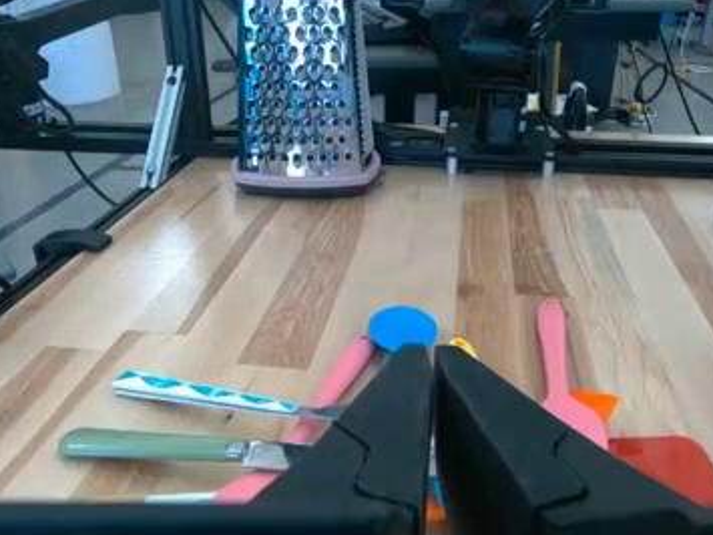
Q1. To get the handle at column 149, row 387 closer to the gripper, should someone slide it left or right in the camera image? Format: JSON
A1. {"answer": "right"}

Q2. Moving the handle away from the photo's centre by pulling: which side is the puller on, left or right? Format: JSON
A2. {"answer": "left"}

